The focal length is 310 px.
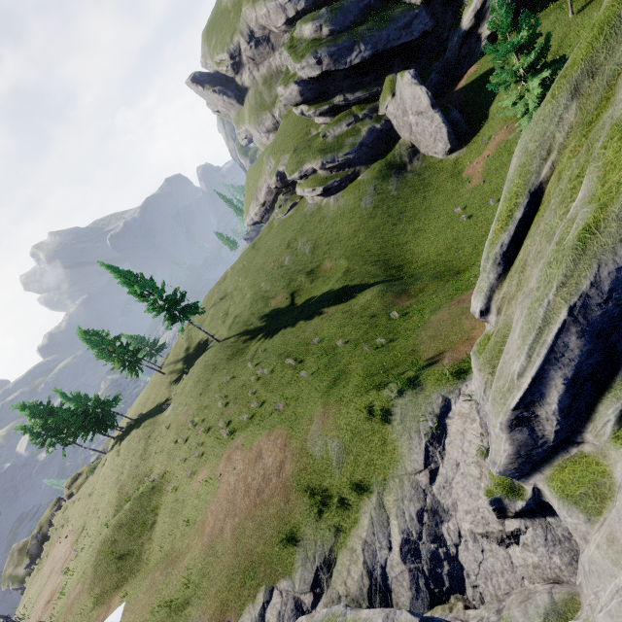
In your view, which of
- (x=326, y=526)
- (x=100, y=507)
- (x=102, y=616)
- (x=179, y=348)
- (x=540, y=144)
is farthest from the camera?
(x=179, y=348)

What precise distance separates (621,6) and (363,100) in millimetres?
39288

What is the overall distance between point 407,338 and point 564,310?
522 inches

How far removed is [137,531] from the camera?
2412 cm

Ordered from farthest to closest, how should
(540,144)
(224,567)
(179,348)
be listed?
(179,348) → (224,567) → (540,144)

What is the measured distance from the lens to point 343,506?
1365cm

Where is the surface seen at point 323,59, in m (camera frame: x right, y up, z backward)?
(1.36, 28.10, -34.78)

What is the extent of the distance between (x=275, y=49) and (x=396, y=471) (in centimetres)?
7150

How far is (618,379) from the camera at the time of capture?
5.84 meters

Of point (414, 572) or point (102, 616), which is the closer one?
point (414, 572)

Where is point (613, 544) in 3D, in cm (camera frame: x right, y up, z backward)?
(588, -454, -604)

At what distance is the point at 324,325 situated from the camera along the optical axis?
27969 mm

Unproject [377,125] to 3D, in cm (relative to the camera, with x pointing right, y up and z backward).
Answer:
(800, 2225, -3738)

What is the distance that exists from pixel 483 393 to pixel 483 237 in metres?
20.2

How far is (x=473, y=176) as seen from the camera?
28.8m

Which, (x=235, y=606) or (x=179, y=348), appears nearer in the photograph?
(x=235, y=606)

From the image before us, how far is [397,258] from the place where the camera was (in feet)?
101

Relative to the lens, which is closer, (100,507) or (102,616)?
(102,616)

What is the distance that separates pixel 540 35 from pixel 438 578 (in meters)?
27.6

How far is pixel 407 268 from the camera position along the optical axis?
28734mm

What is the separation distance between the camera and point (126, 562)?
73.6ft

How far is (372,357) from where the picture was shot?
61.8 ft

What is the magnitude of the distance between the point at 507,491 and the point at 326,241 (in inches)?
1325
